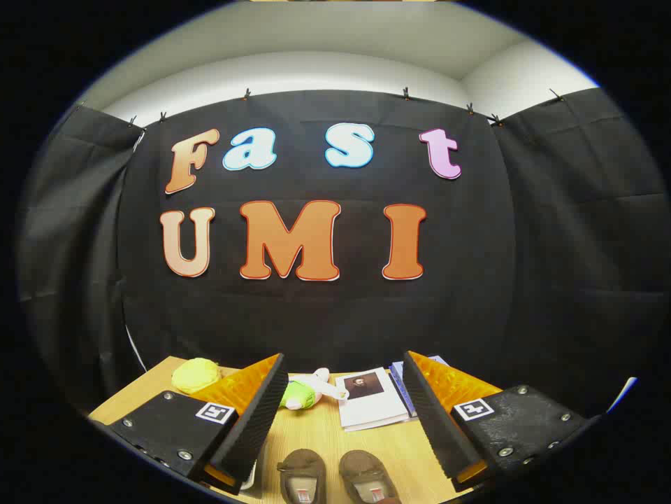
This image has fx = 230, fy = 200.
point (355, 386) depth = 21.2 inches
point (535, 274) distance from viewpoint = 27.5 inches
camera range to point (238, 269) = 31.1 inches
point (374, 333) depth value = 31.1 inches
